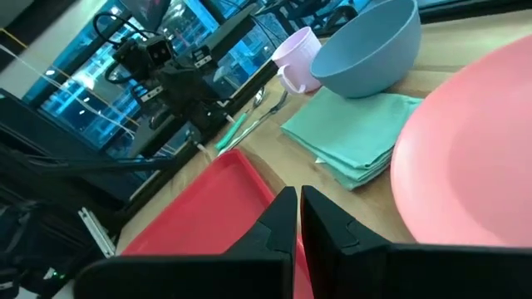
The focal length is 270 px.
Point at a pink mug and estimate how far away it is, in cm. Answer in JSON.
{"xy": [294, 54], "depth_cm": 44.3}
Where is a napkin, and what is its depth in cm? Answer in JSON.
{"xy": [346, 129], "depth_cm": 33.7}
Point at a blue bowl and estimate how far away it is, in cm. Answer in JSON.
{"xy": [352, 55], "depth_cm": 41.3}
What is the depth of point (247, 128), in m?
0.596
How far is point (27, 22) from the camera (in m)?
2.831
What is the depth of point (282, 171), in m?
0.386
